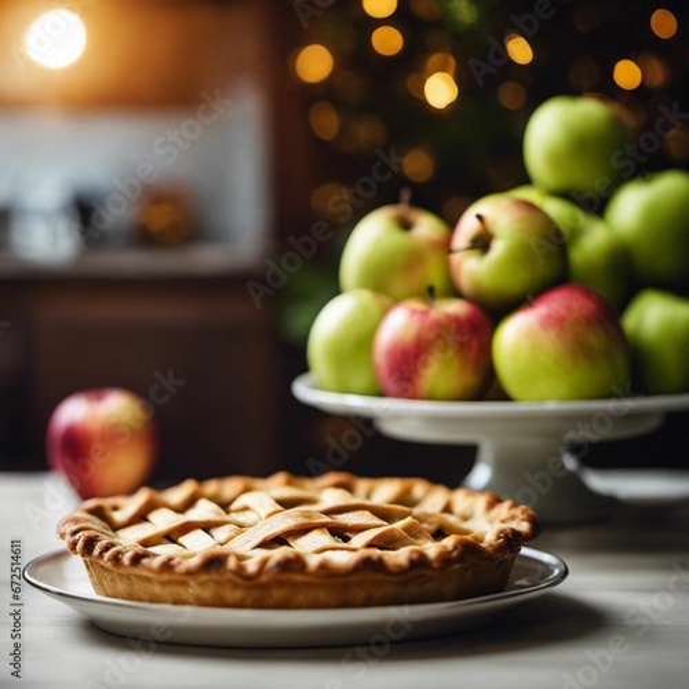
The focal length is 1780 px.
Can you measure the green apple at (x=561, y=347) to the white plate at (x=288, y=623)? Give it in cm. Just the number.

37.0

What is the longest measurement of the pie on plate at (x=298, y=542)? Give it in cm. Just the number.

23.8

Is the width of the green apple at (x=561, y=347) above 20 centimeters? (yes/no)

No

What distance is the white plate at (x=288, y=623) from the camera at? Give it in cm. Just the number.

83.9

Could you check which is nearer to the camera, the green apple at (x=561, y=347) or the pie on plate at (x=298, y=542)?

pie on plate

The white plate at (x=288, y=623) length? Give it in cm. Just the number.

25.6

